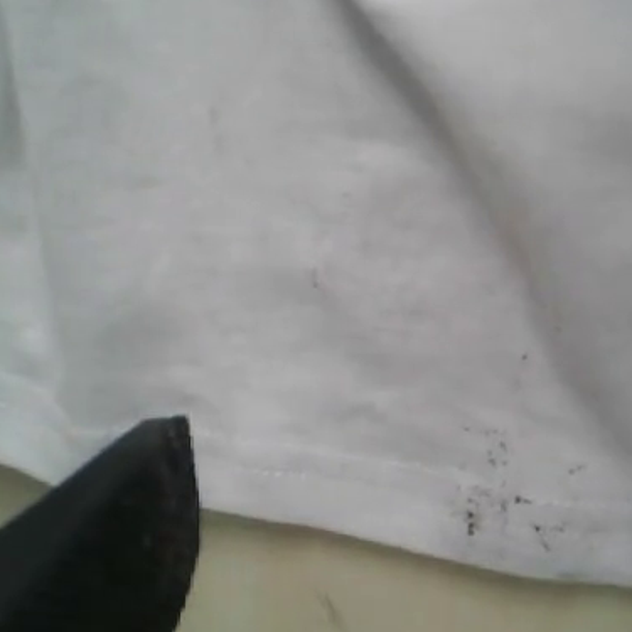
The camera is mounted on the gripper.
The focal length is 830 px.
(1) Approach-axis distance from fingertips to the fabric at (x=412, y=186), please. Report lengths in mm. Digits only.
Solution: 58
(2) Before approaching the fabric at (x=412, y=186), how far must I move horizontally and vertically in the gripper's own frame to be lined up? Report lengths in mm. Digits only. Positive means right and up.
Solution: -4, 26
